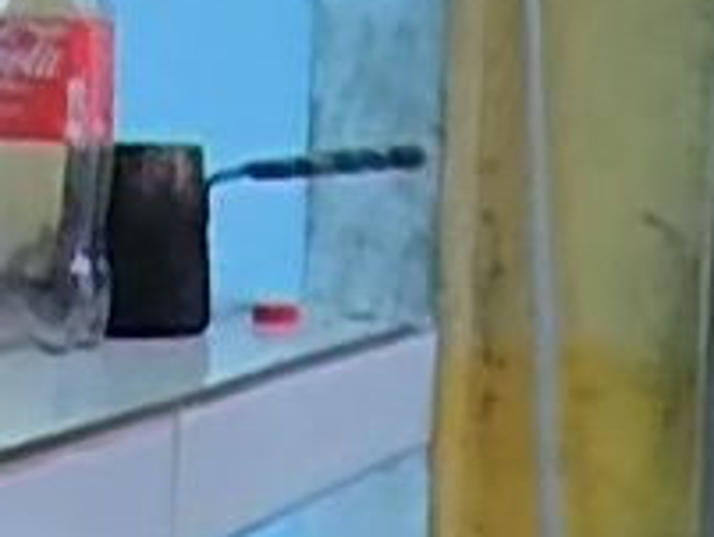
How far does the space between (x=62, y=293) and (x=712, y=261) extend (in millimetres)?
990

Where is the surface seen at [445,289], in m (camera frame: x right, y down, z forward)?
(0.093, 0.023, 2.203)

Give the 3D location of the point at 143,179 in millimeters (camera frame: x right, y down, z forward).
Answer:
(-120, -50, 1152)

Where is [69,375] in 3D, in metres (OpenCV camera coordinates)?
(-0.147, 0.055, 1.045)

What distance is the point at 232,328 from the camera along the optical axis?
116.7cm

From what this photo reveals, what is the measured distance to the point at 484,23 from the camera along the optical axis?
228.5 cm

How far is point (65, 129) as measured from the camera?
41.22 inches

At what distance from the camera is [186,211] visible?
1158mm

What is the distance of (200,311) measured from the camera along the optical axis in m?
1.198

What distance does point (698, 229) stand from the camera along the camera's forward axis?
192.6cm

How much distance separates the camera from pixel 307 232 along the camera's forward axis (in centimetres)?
206.1

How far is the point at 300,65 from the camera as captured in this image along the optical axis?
2.308 metres

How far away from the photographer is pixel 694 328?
6.924 feet
